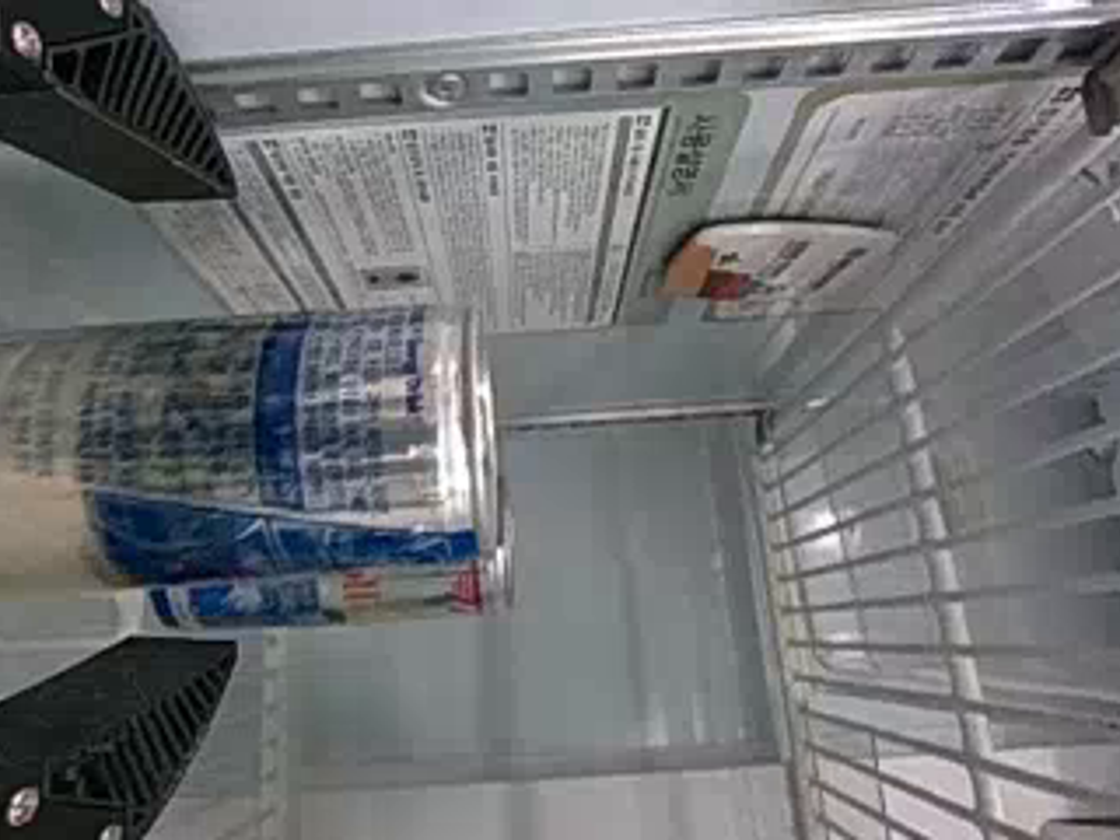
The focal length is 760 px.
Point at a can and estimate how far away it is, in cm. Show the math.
Location: (229, 446)
Opposite edges: (179, 322), (190, 577)
Size in pixels = √((190 - 179)² + (577 - 322)²) = 255 px
True size ≈ 4.7 cm
Distance from the camera = focal length · true size / size in pixels = 760 · 4.7 / 255 = 14.0 cm
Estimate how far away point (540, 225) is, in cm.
23.0
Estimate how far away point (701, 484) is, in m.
0.447
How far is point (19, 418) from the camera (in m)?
0.131
